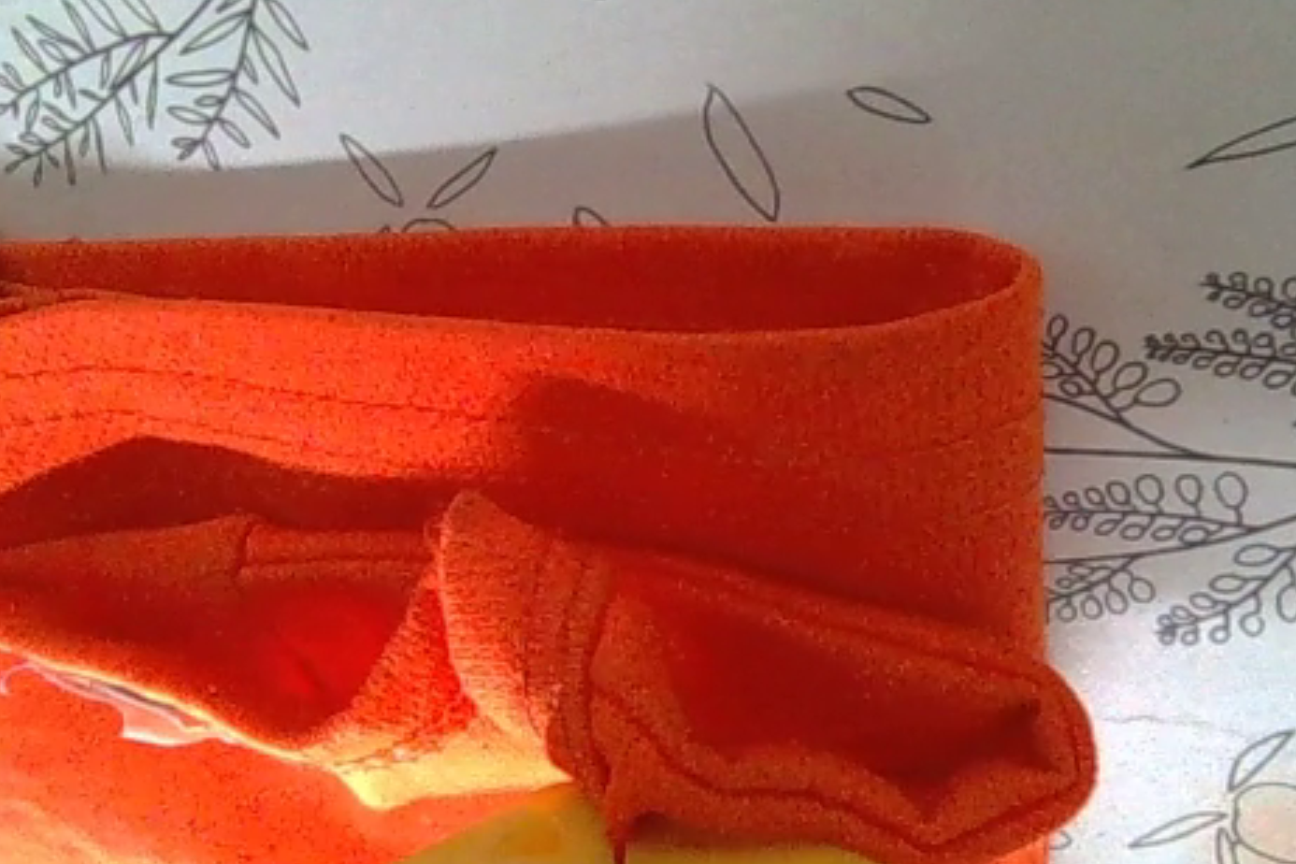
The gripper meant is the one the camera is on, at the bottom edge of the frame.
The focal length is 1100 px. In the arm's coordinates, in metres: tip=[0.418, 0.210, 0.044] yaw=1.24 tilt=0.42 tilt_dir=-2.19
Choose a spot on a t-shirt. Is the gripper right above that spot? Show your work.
T-shirt: at (624, 680)
Where the gripper would land: (719, 670)
Gap right in the picture ≈ 0.001 m
Gap up in the picture ≈ 0.017 m
Picture right, in the arm's axes = (cos(yaw), sin(yaw)) = (cos(1.24), sin(1.24)) = (0.325, 0.946)
Picture up, in the arm's axes = (-sin(yaw), cos(yaw)) = (-0.946, 0.325)
Move = gap right × picture right + gap up × picture up = 0.001 × (0.325, 0.946) + 0.017 × (-0.946, 0.325) = (-0.016, 0.006) m
New position = tip + move = (0.418, 0.210) + (-0.016, 0.006) = (0.402, 0.216) m
Length of the move = √((-0.016)² + 0.006²) = 0.017 m
Lined up (within 0.02 m)? 0.017 < 0.02, so yes
